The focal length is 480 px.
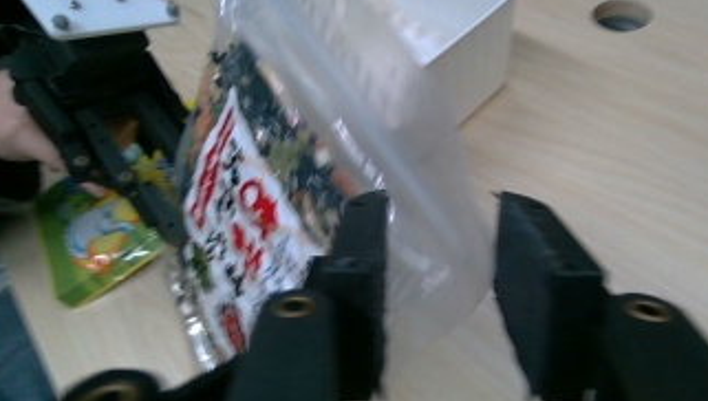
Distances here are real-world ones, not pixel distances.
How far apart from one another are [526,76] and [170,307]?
0.325 metres

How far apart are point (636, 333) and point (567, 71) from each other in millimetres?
368

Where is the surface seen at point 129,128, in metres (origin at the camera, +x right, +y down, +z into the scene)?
(-0.138, -0.044, 0.306)

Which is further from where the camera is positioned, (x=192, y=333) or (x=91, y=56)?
(x=192, y=333)

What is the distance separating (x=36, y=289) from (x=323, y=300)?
0.398 m

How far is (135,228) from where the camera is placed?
1.207 ft

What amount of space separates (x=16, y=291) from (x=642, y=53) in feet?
1.739

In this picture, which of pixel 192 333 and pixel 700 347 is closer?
pixel 700 347

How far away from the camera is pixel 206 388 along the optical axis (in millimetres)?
65

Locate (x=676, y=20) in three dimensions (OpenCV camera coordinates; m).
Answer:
(0.275, -0.154, 0.383)

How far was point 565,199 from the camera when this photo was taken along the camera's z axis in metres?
0.311

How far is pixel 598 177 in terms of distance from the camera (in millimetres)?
314

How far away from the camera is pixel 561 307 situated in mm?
70

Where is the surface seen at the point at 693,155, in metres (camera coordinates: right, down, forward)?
(0.231, -0.031, 0.305)

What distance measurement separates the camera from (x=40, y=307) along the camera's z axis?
0.375 meters

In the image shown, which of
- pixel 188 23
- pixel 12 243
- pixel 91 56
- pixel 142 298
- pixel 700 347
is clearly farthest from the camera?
pixel 188 23

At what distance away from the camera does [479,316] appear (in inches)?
10.99

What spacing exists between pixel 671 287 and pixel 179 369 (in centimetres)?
30.1

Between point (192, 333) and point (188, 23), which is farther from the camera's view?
point (188, 23)

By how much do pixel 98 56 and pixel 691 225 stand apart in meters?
0.357

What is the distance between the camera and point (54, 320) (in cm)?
36.4

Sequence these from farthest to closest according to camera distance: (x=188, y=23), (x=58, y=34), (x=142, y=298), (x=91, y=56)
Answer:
(x=188, y=23) > (x=142, y=298) > (x=91, y=56) > (x=58, y=34)

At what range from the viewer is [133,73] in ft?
0.967
